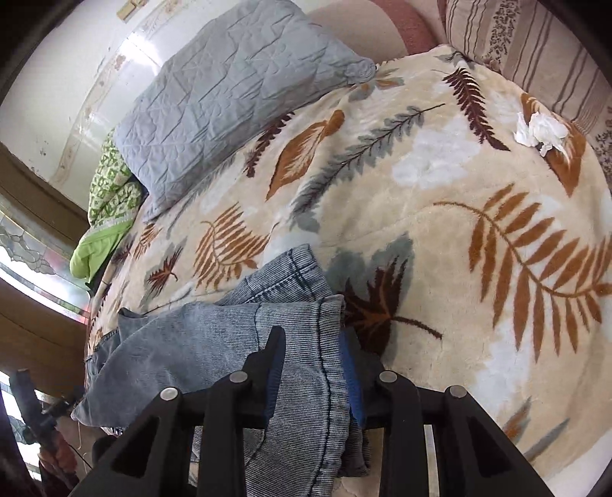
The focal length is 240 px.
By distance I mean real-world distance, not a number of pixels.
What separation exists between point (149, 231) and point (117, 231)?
206 millimetres

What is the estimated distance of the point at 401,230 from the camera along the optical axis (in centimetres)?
18.6

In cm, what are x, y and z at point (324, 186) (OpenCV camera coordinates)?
(1.6, -9.0, 24.1)

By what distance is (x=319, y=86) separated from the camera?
1.134 feet

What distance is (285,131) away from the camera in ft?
1.183

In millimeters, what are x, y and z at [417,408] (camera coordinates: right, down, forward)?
(35, 45, 61)

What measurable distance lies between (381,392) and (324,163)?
0.814 ft

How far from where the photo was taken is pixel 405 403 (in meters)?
0.064

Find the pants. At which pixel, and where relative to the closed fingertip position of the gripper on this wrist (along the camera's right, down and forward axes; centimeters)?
(298, 367), offset (-0.9, 2.8, 1.7)

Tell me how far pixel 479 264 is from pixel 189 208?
48.5cm

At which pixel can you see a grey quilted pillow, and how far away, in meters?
(230, 92), 0.342 meters

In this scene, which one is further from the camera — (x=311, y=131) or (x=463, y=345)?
(x=311, y=131)

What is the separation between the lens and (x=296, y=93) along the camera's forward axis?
35.2 centimetres

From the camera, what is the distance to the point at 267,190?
312mm

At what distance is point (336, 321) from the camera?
0.145 m

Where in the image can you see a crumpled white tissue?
(539, 130)

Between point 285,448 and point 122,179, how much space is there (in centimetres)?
84.3

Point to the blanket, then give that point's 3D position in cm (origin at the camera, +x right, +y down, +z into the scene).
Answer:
(459, 191), at (13.1, -6.9, 16.9)

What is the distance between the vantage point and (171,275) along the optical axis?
34.7 centimetres

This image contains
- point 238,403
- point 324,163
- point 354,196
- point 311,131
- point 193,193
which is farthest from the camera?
point 193,193

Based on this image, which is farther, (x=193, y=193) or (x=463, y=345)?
(x=193, y=193)
